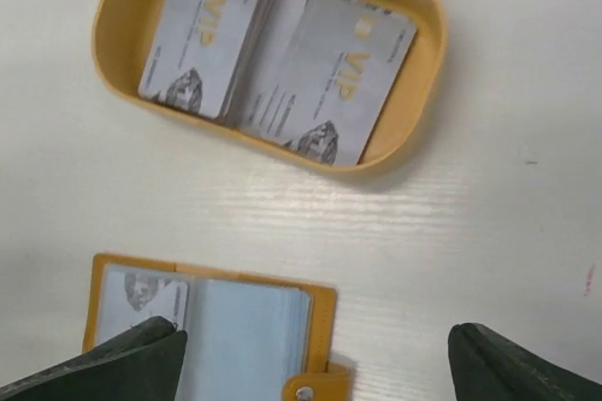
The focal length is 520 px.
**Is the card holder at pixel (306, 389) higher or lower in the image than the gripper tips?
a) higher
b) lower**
b)

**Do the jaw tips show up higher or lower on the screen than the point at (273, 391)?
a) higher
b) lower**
a)

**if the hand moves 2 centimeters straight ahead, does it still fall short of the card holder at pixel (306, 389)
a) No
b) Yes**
b)

